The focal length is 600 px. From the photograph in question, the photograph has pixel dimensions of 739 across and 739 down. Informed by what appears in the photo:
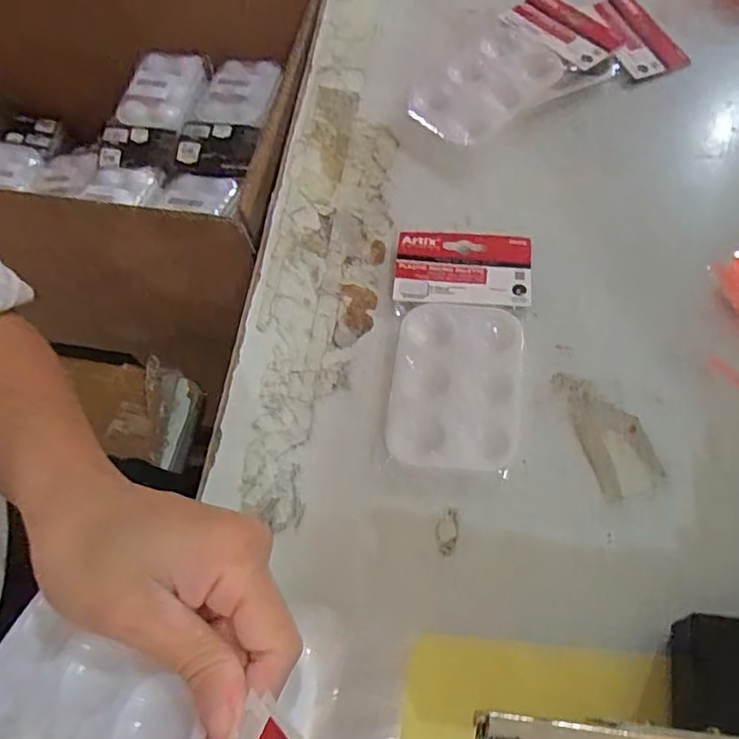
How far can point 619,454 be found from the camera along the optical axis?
37.1cm

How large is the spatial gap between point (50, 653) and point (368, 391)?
0.232 meters

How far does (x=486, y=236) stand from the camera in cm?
46.4

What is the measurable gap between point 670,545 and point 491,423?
13.6 centimetres

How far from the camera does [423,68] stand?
0.568 metres

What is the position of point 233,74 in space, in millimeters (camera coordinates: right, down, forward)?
(-158, -359, 835)

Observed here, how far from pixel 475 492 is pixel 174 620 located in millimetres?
213

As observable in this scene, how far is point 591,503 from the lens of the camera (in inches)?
14.11

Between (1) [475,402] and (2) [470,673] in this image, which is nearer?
(2) [470,673]

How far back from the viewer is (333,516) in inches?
14.55

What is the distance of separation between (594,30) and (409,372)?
367 mm

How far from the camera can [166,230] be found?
54.8 centimetres

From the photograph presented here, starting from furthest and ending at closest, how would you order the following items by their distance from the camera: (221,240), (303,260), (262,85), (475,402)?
(262,85) > (221,240) > (303,260) > (475,402)

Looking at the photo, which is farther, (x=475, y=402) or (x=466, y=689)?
(x=475, y=402)

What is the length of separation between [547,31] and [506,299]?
10.80 inches

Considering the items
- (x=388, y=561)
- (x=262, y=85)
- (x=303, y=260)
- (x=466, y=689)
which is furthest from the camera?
(x=262, y=85)

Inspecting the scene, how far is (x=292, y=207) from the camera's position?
512 mm

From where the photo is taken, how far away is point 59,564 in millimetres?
215

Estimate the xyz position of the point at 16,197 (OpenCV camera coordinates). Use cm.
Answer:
(-27.7, -13.2, 55.4)

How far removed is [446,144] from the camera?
517mm

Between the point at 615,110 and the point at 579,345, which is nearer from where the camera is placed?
the point at 579,345

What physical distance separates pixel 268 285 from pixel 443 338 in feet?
0.470

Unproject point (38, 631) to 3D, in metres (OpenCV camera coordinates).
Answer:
(-0.139, 0.113, 0.265)
